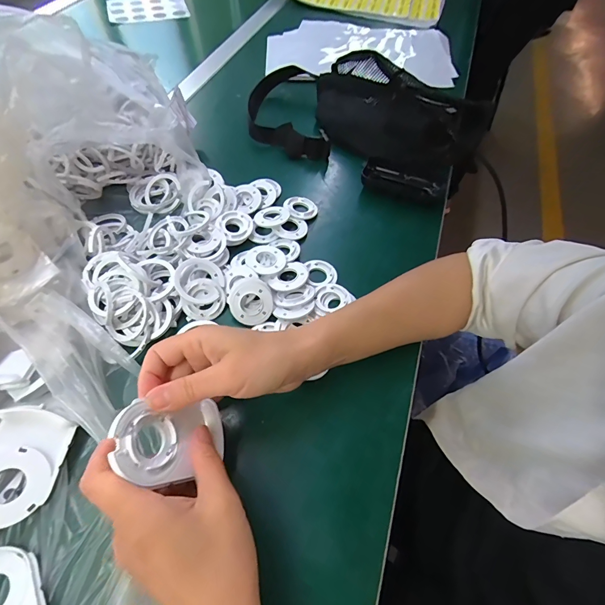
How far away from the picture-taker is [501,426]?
1.064ft

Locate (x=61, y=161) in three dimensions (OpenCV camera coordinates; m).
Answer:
(-0.288, -0.169, 0.413)

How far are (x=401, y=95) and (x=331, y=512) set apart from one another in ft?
1.751

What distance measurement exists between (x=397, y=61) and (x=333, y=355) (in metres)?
0.769

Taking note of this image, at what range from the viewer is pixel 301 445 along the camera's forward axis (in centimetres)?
29.4

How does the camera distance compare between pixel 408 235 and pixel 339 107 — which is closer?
pixel 408 235

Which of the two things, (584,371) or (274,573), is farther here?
(274,573)

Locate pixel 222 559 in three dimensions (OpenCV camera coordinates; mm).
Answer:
(-46, 146, 196)

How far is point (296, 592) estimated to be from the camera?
0.251 meters

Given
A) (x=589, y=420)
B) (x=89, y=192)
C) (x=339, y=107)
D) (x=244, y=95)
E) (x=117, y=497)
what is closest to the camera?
(x=117, y=497)

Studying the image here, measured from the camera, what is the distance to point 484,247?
34.0cm

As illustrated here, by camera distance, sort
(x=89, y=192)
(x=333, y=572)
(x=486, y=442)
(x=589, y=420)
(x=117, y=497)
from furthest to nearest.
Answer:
(x=89, y=192) > (x=486, y=442) > (x=333, y=572) > (x=589, y=420) > (x=117, y=497)

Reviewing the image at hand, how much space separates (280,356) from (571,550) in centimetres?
22.0

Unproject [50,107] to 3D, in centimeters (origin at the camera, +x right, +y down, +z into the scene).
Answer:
(-25.4, -19.6, 34.7)

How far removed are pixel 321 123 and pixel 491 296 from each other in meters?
0.395

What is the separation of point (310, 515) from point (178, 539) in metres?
0.114

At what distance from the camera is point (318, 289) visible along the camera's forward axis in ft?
1.234

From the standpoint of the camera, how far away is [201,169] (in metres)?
0.427

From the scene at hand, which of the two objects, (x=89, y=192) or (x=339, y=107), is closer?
(x=89, y=192)

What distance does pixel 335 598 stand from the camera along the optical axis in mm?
248

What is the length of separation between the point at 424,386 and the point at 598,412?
2.898 feet

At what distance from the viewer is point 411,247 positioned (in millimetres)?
454

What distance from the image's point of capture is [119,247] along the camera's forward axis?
0.398m
